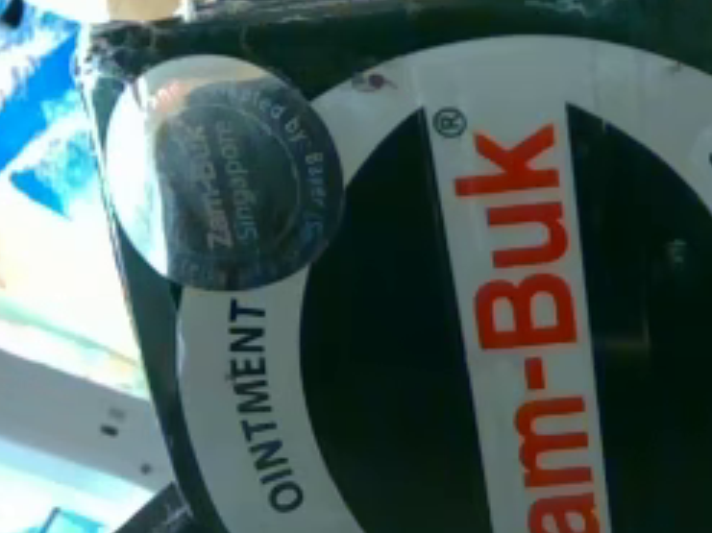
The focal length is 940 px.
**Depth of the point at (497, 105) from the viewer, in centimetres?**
About 6.6 centimetres

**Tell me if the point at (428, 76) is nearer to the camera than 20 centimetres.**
Yep

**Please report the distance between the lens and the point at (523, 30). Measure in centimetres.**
About 6.4 centimetres

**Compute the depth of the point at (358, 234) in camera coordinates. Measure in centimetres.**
About 7.1 centimetres

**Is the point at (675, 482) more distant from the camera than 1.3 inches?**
Yep

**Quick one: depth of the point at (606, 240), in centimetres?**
About 6.8 centimetres

